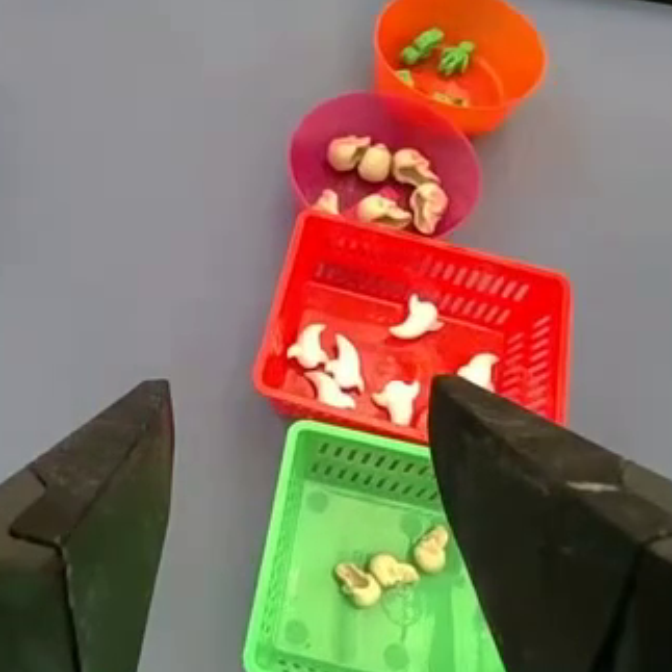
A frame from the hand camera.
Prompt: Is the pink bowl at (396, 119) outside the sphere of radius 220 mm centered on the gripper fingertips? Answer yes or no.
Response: yes

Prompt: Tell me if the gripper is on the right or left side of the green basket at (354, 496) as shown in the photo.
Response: left

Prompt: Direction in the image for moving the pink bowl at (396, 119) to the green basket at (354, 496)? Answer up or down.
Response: down

